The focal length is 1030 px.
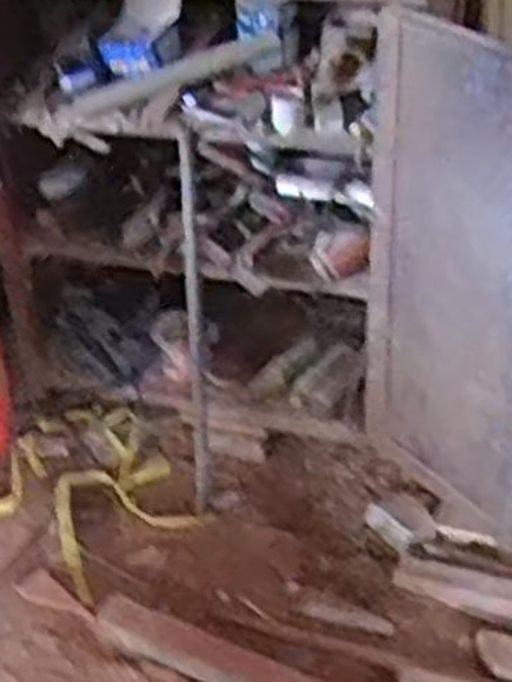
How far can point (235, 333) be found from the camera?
1.97 meters

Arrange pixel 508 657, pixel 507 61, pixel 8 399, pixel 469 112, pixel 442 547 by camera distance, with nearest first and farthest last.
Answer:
1. pixel 507 61
2. pixel 469 112
3. pixel 508 657
4. pixel 442 547
5. pixel 8 399

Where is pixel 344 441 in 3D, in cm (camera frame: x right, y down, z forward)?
(17.0, 19.5, 201.0)

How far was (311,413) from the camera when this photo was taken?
196.6cm

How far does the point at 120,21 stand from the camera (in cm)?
188.5

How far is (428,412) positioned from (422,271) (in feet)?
0.86

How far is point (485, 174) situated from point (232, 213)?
2.020ft

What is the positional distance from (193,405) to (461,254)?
70.1 cm

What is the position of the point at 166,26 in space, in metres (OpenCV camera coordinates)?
(-0.162, -0.558, 1.873)

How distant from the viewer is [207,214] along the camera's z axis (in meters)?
1.85

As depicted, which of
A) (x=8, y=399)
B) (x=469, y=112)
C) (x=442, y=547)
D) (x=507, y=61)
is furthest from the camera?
(x=8, y=399)

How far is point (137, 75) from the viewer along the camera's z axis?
6.125ft

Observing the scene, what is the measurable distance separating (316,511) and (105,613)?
464mm

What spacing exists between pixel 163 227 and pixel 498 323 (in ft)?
2.15

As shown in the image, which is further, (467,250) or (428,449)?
(428,449)

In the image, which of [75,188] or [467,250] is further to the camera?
[75,188]

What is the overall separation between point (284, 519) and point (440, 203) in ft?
2.28

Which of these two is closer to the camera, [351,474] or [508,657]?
[508,657]

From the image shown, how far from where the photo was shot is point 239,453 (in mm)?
2061

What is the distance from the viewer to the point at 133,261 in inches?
77.12

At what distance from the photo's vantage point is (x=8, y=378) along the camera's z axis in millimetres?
2109

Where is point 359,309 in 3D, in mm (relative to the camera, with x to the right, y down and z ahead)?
(183, -54, 1872)

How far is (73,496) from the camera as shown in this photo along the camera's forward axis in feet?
6.56
